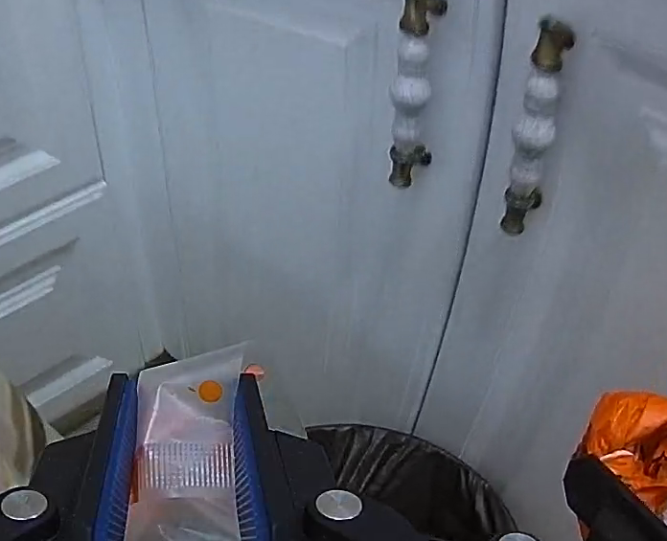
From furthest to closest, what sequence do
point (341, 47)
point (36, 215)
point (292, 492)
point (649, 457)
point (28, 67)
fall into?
point (36, 215) > point (28, 67) > point (341, 47) > point (649, 457) > point (292, 492)

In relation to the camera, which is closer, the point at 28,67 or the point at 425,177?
the point at 425,177

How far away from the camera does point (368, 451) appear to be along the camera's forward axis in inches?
18.22

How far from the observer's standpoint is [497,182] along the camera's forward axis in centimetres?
33.4

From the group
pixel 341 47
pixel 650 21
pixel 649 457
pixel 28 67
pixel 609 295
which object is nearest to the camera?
pixel 649 457

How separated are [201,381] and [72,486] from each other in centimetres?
4.8

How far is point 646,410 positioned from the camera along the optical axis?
0.155 metres

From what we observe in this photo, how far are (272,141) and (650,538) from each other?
390 millimetres

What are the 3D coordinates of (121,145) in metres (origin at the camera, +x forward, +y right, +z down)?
(0.602, -0.227, -0.137)

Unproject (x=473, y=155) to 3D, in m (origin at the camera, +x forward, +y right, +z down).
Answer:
(0.334, 0.083, -0.065)

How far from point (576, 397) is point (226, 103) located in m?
0.347

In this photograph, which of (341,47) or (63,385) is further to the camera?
(63,385)

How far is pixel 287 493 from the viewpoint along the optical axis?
84 millimetres

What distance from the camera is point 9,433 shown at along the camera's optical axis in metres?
0.354

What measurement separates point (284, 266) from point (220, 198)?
0.299 ft

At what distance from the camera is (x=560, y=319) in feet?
1.135

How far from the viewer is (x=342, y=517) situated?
0.077 meters

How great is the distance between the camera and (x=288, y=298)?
54.0cm

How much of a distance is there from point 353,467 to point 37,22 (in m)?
0.483

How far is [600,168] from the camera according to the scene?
285 mm

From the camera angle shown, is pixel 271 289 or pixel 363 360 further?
pixel 271 289

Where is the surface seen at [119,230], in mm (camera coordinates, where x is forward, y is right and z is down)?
(661, -250, -47)

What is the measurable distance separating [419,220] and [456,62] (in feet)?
0.372
